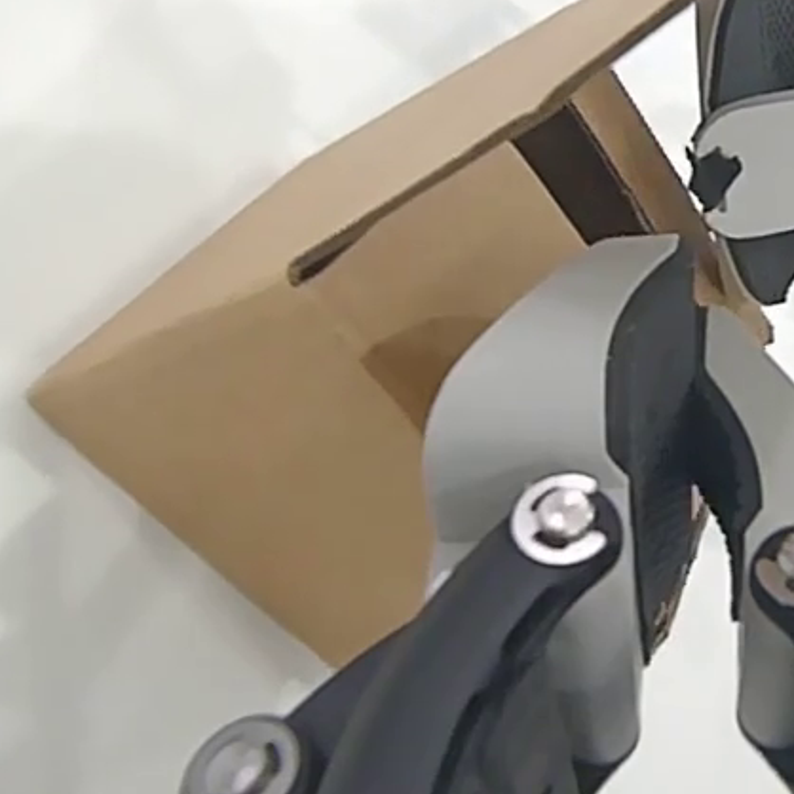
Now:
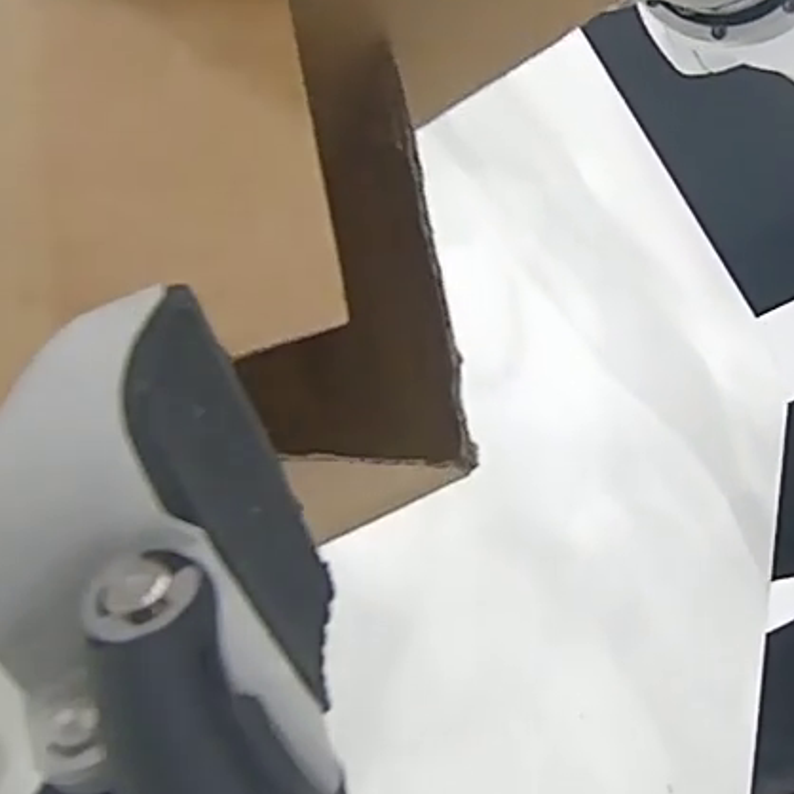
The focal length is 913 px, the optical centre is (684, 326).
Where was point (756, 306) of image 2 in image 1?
out of view
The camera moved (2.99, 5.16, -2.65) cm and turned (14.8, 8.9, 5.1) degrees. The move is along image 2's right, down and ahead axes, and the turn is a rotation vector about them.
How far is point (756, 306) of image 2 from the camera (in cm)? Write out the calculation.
Match in image 1: out of view, so can't triangulate
Depth by eye ~ 129.8 cm
